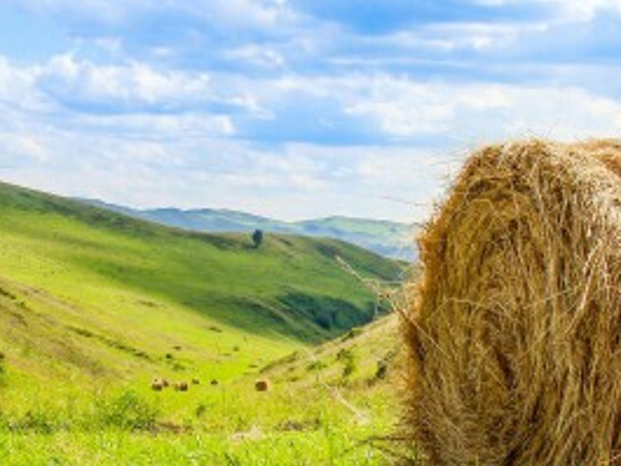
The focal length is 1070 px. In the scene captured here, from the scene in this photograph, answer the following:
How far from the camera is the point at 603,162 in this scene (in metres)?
8.85

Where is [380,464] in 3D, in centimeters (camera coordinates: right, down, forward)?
(65, 215, 971)

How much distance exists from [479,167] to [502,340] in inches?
62.4

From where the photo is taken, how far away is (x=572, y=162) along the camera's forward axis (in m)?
8.72

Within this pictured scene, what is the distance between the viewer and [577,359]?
8.11 metres

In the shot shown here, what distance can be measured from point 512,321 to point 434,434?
4.31 ft

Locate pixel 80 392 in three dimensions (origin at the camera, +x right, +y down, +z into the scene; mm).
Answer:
(-5807, 4044, 26736)

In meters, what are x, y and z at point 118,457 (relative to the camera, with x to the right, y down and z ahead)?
(-2.11, 2.47, 11.54)

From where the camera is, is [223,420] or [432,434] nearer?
[432,434]

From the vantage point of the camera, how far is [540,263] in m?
8.76

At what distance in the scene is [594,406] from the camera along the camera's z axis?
798cm

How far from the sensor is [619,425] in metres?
7.89

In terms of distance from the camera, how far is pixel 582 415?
802 centimetres

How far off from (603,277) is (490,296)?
143 cm

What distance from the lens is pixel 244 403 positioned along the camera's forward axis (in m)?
24.4

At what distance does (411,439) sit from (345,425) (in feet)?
17.5

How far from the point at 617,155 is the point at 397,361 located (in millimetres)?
2900

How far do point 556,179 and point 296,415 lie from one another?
12685mm

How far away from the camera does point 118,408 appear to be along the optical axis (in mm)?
21654

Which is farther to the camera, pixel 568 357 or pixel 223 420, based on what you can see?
pixel 223 420
